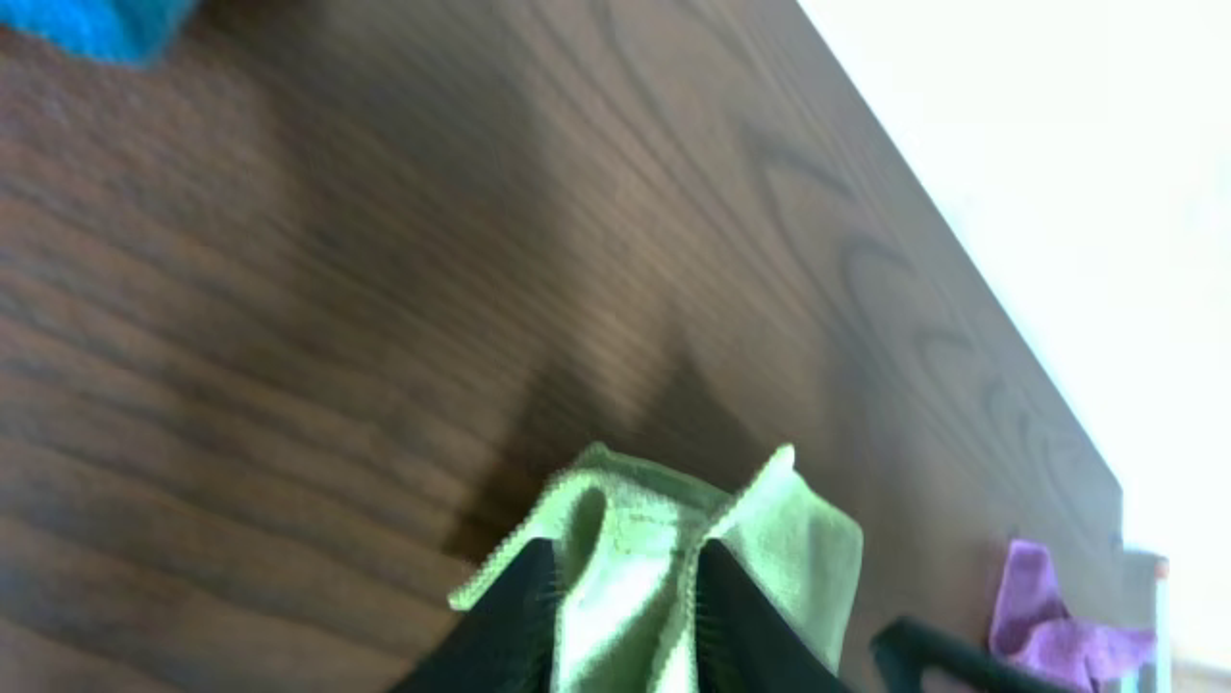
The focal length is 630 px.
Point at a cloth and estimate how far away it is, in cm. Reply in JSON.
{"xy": [1080, 653], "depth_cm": 45.0}
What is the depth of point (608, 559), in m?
0.150
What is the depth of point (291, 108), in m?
0.154
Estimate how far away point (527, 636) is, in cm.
7.1
